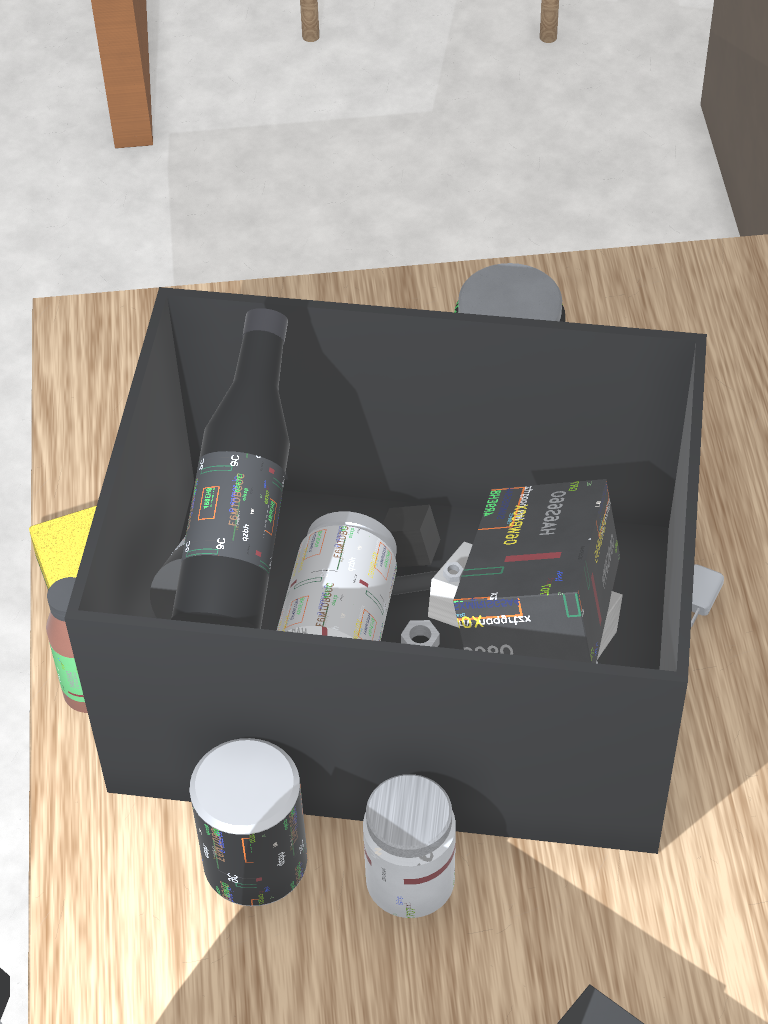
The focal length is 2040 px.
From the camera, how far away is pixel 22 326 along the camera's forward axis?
113.72 inches

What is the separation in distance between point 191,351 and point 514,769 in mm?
407

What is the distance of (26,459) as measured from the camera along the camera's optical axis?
2736mm

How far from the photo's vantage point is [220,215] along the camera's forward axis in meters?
3.021

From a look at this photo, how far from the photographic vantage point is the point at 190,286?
1.807 m

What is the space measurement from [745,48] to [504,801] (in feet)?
5.567

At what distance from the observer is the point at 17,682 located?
2.514 m

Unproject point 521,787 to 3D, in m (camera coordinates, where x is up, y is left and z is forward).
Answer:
(-0.189, -0.095, 1.403)

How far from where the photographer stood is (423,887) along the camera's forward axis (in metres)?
1.383

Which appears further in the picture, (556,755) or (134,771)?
(134,771)

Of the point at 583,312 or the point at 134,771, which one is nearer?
the point at 134,771

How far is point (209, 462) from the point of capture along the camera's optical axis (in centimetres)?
138.1

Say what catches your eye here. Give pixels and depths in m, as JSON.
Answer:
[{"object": "can", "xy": [249, 821], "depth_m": 1.346}]

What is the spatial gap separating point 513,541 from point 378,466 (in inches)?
8.30

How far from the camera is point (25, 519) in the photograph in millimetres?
2673

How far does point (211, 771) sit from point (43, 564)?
0.931 ft

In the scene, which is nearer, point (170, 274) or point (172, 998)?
point (172, 998)

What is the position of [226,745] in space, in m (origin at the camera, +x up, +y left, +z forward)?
(-0.158, 0.107, 1.383)
